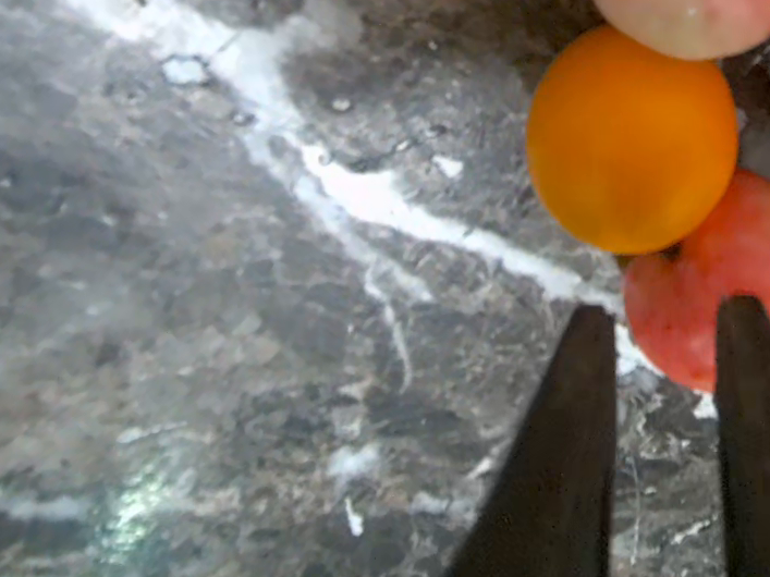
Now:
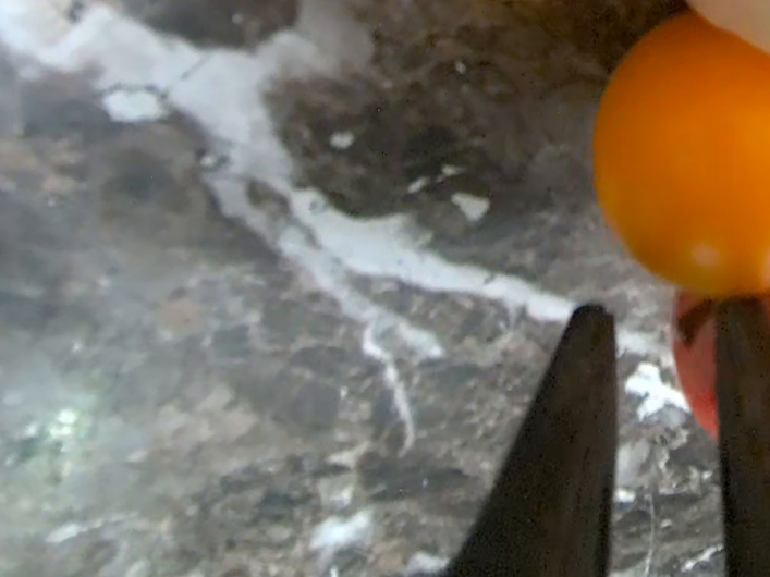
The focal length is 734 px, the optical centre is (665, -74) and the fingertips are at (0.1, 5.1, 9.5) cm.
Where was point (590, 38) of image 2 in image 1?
[538, 24]
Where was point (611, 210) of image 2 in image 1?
[538, 175]
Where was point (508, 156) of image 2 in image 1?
[476, 123]
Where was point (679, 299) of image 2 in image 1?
[616, 254]
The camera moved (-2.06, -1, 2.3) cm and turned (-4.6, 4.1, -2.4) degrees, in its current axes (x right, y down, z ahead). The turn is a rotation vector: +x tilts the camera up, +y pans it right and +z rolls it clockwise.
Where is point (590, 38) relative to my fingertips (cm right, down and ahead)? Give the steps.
Match in image 1: (538, 24)
Lens distortion: small
Corrected for the turn = (538, 24) rotated by (4.6, -4.1, 2.4) degrees = (481, -41)
Disparity in x = 481 - 590 = -109 px
Pixels from centre = 481 - 665 = -184 px
Depth = (focal length × move right - pixels from centre × move ahead) / disparity = (734 × (-2.06) - (-184) × 2.3) / (-109) = (-1512.04 - (-423.2)) / (-109) = -1088.84 / (-109) = 10.0 cm
Right of the camera = (x - centre x) × depth / focal length = (590 - 665) × 10.0 / 734 = -1.0 cm
Down from the camera = (y - centre y) × depth / focal length = (38 - (-74)) × 10.0 / 734 = 1.5 cm
Offset = (right, down, depth) - fingertips = (-1.0, 1.5, 10.0) - (0.1, 5.1, 9.5) = (-1.1, -3.6, 0.5) cm
Between the fingers? no
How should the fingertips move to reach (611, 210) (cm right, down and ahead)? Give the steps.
Match in image 1: (538, 175)
Lens distortion: small
Corrected for the turn = (538, 175) rotated by (4.6, -4.1, 2.4) degrees = (478, 108)
Disparity in x = 478 - 611 = -133 px
Pixels from centre = 478 - 665 = -187 px
Depth = (focal length × move right - pixels from centre × move ahead) / disparity = (734 × (-2.06) - (-187) × 2.3) / (-133) = (-1512.04 - (-430.1)) / (-133) = -1081.94 / (-133) = 8.1 cm
Right of the camera ≈ -0.6 cm
Down from the camera ≈ 2.9 cm
Offset = (right, down, depth) - fingertips = (-0.6, 2.9, 8.1) - (0.1, 5.1, 9.5) = (-0.7, -2.2, -1.4) cm
Between the fingers? no
